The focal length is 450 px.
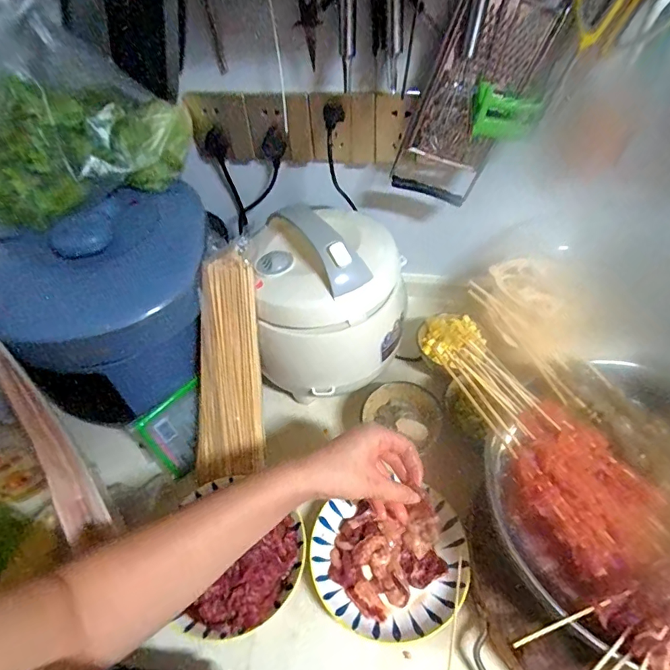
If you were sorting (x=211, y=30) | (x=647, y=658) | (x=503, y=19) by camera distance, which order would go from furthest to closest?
1. (x=211, y=30)
2. (x=503, y=19)
3. (x=647, y=658)

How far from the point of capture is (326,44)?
0.51 metres

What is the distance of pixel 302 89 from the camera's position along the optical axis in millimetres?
556

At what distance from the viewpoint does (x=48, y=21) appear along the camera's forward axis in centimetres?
47.3

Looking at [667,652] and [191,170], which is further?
[191,170]

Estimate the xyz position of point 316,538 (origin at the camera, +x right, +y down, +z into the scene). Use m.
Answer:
(-0.022, 0.240, 0.525)

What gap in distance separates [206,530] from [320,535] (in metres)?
0.19

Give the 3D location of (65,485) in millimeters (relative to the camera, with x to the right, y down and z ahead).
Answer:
(-297, 166, 490)

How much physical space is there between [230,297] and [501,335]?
0.39 meters

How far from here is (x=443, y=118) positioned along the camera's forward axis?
0.52m

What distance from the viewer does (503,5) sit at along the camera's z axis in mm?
439

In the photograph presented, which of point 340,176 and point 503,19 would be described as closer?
point 503,19

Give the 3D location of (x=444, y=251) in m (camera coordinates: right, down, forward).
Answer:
(0.176, -0.135, 0.717)

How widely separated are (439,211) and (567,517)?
0.44m

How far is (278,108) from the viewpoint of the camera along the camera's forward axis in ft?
1.92

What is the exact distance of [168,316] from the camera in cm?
51.5

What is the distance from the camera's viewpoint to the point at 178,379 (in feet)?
1.91

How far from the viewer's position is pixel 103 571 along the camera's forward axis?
1.136 feet

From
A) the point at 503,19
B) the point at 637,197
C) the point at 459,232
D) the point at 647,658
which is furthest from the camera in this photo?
the point at 459,232

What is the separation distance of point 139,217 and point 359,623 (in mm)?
576

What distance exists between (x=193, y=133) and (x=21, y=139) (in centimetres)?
19.7

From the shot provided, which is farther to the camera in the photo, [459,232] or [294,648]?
[459,232]

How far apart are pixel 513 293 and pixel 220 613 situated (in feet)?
1.72
